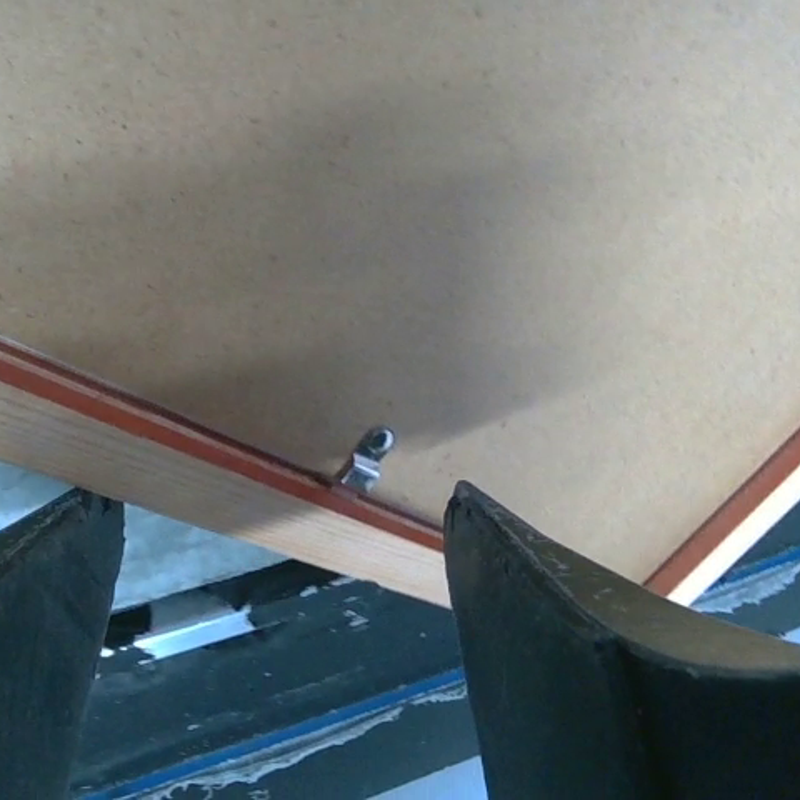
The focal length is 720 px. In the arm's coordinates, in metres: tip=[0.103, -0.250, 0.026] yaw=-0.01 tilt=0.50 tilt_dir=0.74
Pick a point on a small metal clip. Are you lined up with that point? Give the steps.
Small metal clip: pixel (360, 467)
Where the gripper would land: (277, 478)
Offset right in the picture: about 0.021 m
Offset up in the picture: about -0.004 m
Picture right, in the arm's axes = (cos(yaw), sin(yaw)) = (cos(-0.01), sin(-0.01)) = (1.000, -0.010)
Picture up, in the arm's axes = (-sin(yaw), cos(yaw)) = (0.010, 1.000)
Move = offset right * picture right + offset up * picture up = 0.021 * (1.000, -0.010) + (-0.004) * (0.010, 1.000) = (0.021, -0.004) m
Goal = tip + move = (0.103, -0.250) + (0.021, -0.004) = (0.124, -0.254) m
Length of the move = sqrt(0.021^2 + (-0.004)^2) = 0.021 m
Lined up (within 0.02 m)? 0.021 >= 0.02, so no
